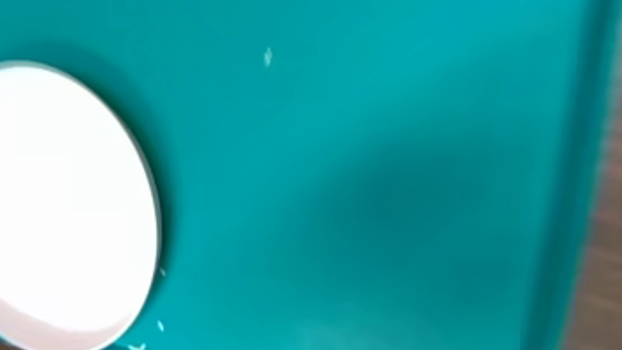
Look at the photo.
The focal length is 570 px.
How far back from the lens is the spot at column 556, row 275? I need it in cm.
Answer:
27.9
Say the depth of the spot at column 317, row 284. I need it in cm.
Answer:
31.4
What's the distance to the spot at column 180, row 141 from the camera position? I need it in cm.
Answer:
32.5
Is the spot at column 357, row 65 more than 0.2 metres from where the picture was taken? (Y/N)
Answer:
Y
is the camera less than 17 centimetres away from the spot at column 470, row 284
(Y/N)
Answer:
N
